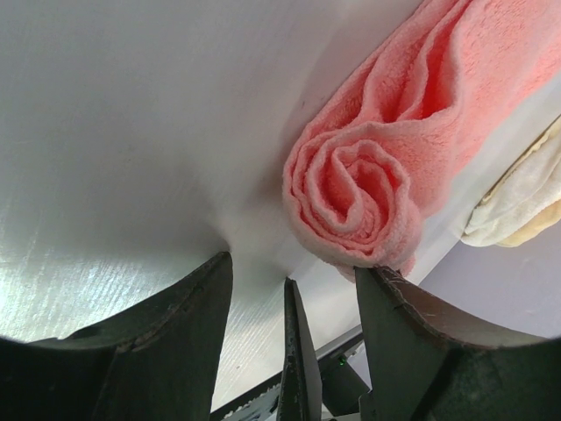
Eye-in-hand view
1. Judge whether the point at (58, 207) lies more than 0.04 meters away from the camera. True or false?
true
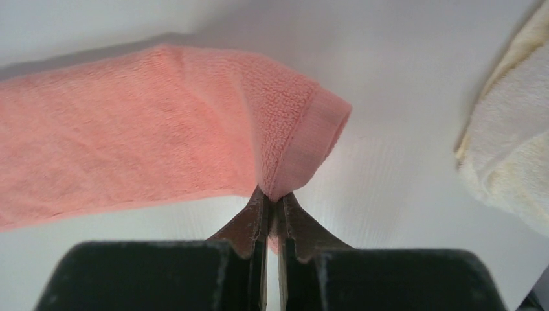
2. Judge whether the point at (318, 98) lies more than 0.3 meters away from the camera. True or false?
false
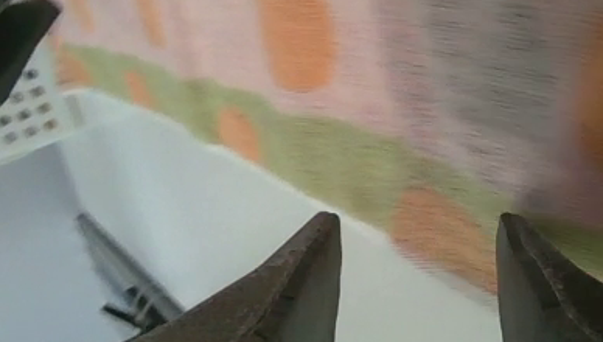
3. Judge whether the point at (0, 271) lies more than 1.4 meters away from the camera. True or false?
false
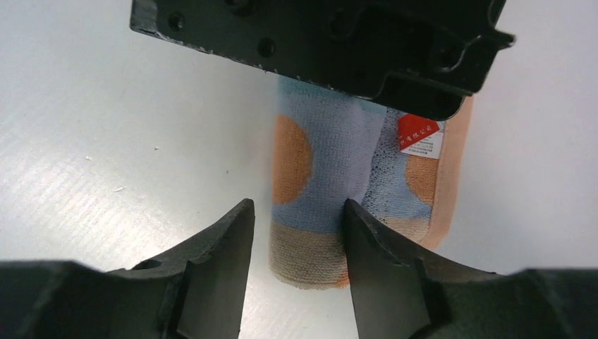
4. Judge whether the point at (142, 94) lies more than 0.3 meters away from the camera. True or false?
false
